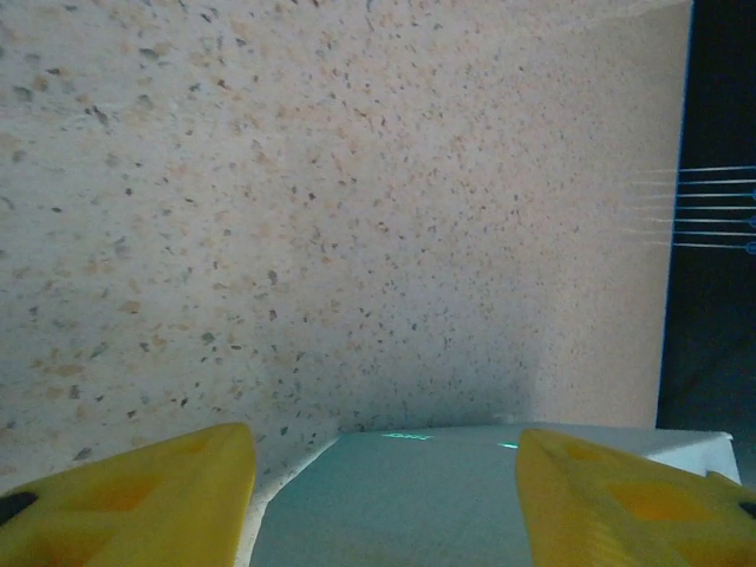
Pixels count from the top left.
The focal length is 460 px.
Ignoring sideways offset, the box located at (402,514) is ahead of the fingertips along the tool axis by 1.2 cm.
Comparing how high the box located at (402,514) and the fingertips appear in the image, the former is lower.
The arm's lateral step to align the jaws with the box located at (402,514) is 0.5 cm right.
